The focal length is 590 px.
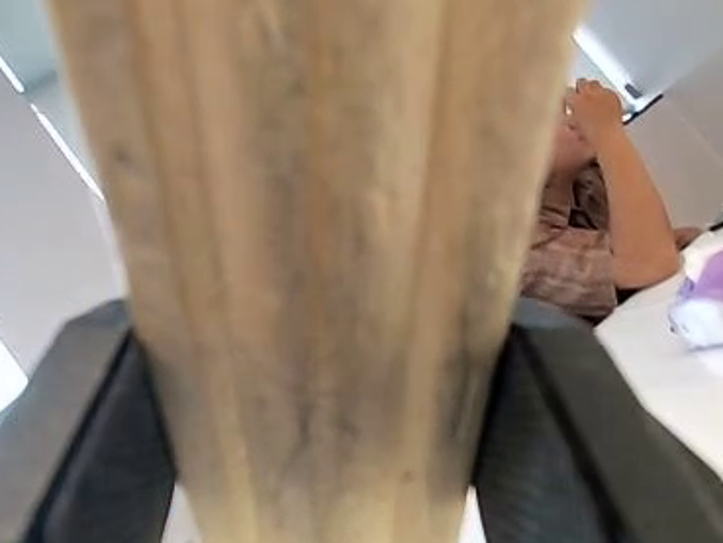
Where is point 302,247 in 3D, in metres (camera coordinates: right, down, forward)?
(-0.006, -0.002, 0.062)

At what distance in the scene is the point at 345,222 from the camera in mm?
61

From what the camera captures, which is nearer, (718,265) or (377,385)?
(377,385)

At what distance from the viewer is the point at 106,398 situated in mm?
63

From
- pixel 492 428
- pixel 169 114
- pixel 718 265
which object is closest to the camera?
pixel 169 114

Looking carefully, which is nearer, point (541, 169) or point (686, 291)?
point (541, 169)

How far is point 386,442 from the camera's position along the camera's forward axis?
7.6 centimetres

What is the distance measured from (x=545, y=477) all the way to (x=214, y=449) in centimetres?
4.1

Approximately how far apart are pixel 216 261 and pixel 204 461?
0.03 m

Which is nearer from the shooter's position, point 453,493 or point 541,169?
point 541,169

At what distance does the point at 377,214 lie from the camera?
62 millimetres

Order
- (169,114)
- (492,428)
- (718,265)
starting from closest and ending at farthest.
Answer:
(169,114) < (492,428) < (718,265)

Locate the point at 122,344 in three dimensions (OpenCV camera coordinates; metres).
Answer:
(-0.029, 0.009, 0.070)

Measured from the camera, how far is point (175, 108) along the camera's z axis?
0.06 metres

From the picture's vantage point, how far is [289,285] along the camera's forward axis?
0.06m

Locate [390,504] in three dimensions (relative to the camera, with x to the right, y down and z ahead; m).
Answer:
(0.004, 0.032, 0.083)

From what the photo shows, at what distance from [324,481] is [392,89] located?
0.05 meters

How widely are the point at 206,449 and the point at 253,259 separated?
3.1 cm

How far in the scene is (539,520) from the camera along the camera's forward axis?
6.7 cm

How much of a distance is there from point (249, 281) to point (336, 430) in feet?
0.07

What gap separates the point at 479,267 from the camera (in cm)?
6.7

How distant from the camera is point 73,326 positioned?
72 millimetres
